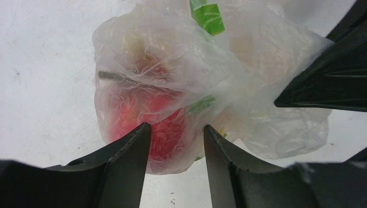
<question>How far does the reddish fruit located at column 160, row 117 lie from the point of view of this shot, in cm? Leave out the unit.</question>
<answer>16.1</answer>
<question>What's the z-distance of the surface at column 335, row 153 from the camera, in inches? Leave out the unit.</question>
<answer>12.2</answer>
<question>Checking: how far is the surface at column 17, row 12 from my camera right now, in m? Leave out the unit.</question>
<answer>0.276</answer>
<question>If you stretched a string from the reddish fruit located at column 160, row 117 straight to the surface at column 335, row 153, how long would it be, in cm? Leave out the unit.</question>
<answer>31.9</answer>
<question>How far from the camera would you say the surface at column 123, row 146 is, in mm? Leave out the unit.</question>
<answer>95</answer>
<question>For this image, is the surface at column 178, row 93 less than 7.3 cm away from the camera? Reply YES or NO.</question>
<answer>NO.</answer>
